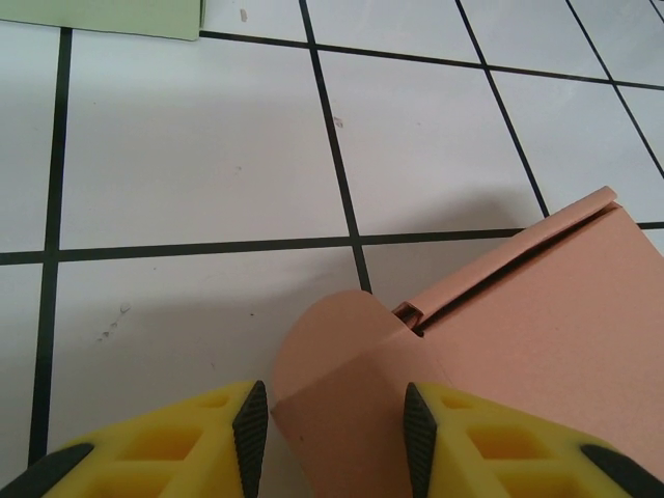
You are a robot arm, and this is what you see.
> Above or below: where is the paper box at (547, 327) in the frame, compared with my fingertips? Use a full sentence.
In the frame, the paper box at (547, 327) is above the fingertips.
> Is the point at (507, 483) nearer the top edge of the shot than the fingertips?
No.
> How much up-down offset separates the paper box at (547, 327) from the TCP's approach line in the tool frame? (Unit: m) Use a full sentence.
In the tool frame, the up-or-down offset from the tool line to the paper box at (547, 327) is 0.002 m up.
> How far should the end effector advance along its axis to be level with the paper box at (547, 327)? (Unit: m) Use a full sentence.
The remaining forward travel before the fingers are even with the paper box at (547, 327) is 0.025 m.
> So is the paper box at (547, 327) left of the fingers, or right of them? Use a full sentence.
To bring the tool in line with the paper box at (547, 327), nudge it right.
